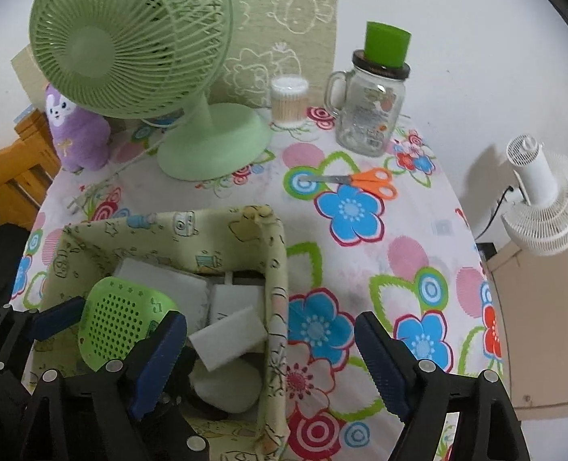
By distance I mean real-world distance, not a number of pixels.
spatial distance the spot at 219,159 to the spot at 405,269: 26 cm
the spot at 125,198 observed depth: 29 cm
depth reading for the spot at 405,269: 24 cm
